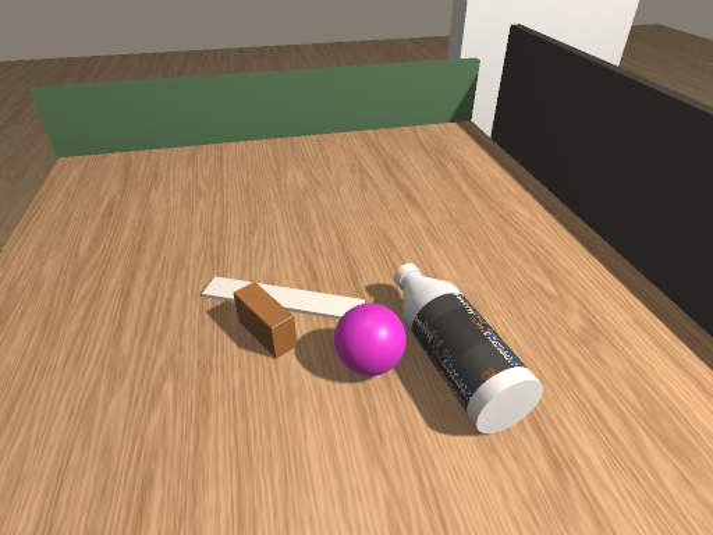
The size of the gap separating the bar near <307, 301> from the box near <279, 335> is 8 millimetres.
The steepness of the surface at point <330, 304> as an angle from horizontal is 0°.
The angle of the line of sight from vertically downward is 52°.
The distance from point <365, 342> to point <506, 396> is 129 millimetres.
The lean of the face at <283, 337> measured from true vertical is 0°.
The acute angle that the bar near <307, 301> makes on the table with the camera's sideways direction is 13°.
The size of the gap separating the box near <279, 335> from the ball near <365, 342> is 45 millimetres.
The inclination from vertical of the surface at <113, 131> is 0°.
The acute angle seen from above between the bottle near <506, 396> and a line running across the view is 68°.
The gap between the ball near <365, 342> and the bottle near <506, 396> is 12 millimetres.
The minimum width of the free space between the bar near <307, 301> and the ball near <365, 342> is 32 millimetres.
